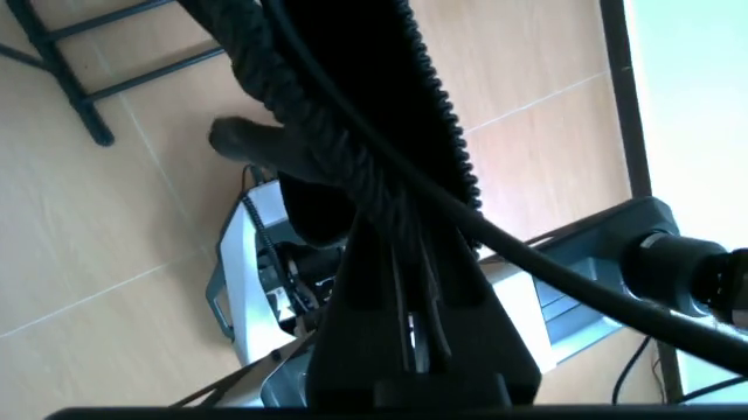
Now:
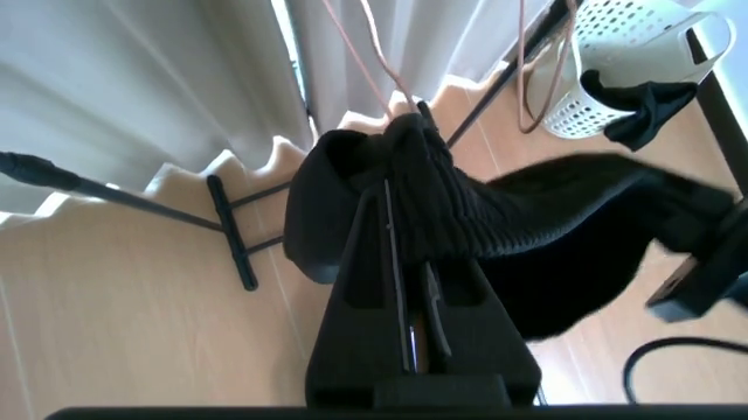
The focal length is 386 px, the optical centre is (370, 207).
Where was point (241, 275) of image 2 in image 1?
[88, 127]
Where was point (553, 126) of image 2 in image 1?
out of view
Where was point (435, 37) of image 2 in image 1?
out of view
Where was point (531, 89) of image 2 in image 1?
out of view
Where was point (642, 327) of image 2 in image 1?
[510, 167]
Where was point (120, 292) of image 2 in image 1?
out of view
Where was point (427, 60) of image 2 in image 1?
out of view
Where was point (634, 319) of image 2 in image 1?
[504, 160]
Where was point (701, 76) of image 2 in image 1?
out of view
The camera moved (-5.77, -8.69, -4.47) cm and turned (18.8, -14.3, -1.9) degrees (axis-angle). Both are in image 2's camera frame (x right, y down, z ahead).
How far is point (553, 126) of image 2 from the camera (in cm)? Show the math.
Same point in image 1: out of view, so can't triangulate
Estimated depth ~ 131.1 cm
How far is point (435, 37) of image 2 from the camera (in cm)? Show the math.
Same point in image 1: out of view, so can't triangulate
Estimated depth ~ 97.8 cm
